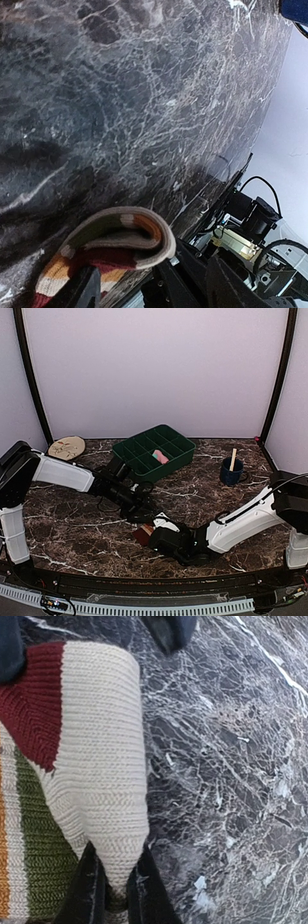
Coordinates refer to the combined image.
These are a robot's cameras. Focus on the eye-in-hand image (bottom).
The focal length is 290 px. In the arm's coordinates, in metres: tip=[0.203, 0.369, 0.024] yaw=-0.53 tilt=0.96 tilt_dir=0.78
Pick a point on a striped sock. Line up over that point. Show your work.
Striped sock: at (12, 794)
Spot straight below the gripper: (114, 886)
Offset right in the image ~ -0.037 m
Offset up in the image ~ 0.030 m
Image right, in the arm's axes = (cos(yaw), sin(yaw)) = (cos(-0.53), sin(-0.53)) = (0.863, -0.506)
Image up, in the arm's axes = (-sin(yaw), cos(yaw)) = (0.506, 0.863)
Move = offset right * image right + offset up * image up = -0.037 * (0.863, -0.506) + 0.030 * (0.506, 0.863) = (-0.017, 0.045) m
Target = tip + move = (0.203, 0.369) + (-0.017, 0.045) = (0.186, 0.414) m
Distance to move = sqrt((-0.017)**2 + 0.045**2) = 0.048 m
Lined up to begin with (within 0.02 m)? 0.048 >= 0.02, so no
